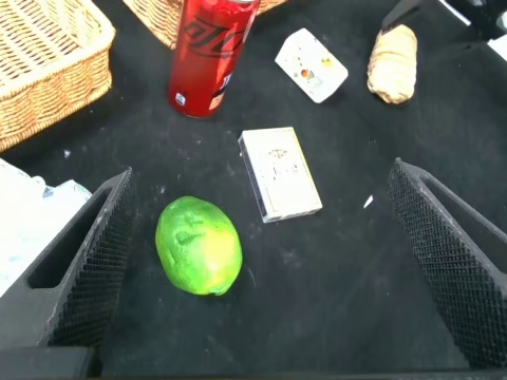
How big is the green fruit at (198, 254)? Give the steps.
Real size ~ 7.3 cm
Opposite edges: (198, 198), (198, 293)
Size in pixels = 293 - 198 = 95 px
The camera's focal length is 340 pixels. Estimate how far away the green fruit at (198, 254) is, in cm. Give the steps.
Depth = focal length * real size / size in pixels = 340 * 7.3 / 95 = 26.1 cm
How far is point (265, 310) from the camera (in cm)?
30.5
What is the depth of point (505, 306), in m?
0.072
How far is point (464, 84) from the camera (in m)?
0.552
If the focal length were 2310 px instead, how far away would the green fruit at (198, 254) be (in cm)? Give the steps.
Depth = focal length * real size / size in pixels = 2310 * 7.3 / 95 = 177.5 cm
